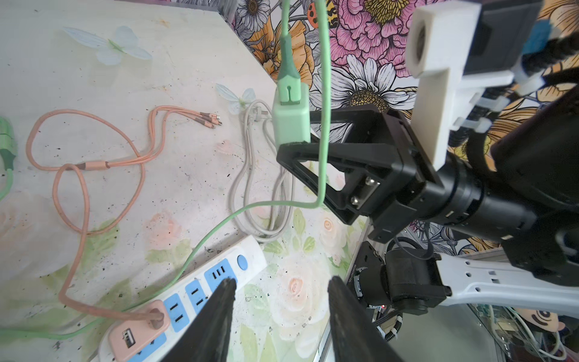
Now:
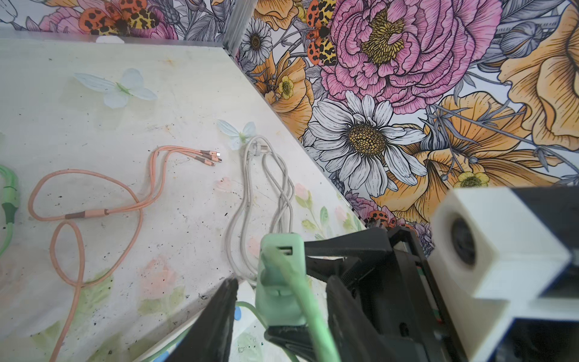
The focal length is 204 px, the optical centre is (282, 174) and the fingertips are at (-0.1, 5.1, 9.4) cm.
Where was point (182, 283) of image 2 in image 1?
[188, 236]
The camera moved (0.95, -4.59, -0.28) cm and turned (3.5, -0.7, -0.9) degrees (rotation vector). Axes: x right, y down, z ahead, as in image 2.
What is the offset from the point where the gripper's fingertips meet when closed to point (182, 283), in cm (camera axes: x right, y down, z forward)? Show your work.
Match in image 1: (188, 236)
Lens distortion: small, but non-square pixels can throw off triangulation
Estimated depth ≈ 28.8 cm
Right of the camera ≈ -14.1 cm
Down from the camera ≈ 14.5 cm
From the fingertips = (right, down, depth) - fingertips = (-14.1, 14.5, 28.8) - (-0.1, 5.1, 9.4) = (-14.0, 9.4, 19.4) cm
Would the fingertips close on that exact spot? no
